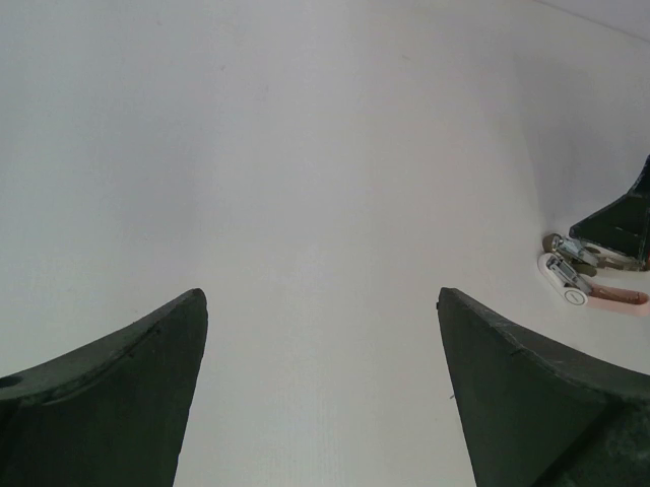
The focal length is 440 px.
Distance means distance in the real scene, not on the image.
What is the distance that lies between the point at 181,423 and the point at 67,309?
247 millimetres

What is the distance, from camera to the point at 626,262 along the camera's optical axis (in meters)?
0.482

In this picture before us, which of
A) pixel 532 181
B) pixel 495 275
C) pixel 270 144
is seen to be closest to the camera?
pixel 270 144

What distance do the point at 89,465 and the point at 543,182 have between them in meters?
0.565

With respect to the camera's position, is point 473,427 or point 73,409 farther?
point 473,427

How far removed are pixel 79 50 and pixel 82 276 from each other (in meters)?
0.205

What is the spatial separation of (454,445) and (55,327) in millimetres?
342

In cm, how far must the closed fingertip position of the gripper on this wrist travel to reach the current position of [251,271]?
23.5

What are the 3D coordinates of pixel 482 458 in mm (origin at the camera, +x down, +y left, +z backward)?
(53, -39, -107)

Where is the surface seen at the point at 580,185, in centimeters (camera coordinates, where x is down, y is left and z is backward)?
(-7.5, -32.8, -55.7)

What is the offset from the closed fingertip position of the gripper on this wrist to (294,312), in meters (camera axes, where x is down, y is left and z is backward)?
(0.041, 0.026, -0.228)

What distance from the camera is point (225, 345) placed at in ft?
1.150

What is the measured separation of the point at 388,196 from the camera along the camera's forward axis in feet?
1.472

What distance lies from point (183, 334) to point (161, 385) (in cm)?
1.8

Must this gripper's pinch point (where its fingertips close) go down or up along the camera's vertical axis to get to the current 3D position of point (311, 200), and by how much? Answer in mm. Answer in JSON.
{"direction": "up", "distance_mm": 59}

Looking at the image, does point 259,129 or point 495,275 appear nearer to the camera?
point 259,129

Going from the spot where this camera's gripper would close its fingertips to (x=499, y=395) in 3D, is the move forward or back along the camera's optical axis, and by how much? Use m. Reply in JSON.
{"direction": "back", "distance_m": 0.052}

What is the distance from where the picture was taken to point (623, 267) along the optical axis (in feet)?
1.592

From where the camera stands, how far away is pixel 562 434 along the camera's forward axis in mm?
71

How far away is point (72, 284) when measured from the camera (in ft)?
1.072

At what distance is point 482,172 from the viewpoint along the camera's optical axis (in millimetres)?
503

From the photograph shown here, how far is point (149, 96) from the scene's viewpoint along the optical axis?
394 mm

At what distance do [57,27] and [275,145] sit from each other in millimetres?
214

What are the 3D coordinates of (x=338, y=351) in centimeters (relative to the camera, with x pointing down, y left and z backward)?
(9.4, -1.2, -38.0)

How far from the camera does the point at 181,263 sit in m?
0.358

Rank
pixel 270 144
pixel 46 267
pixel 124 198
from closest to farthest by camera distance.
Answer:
pixel 46 267, pixel 124 198, pixel 270 144
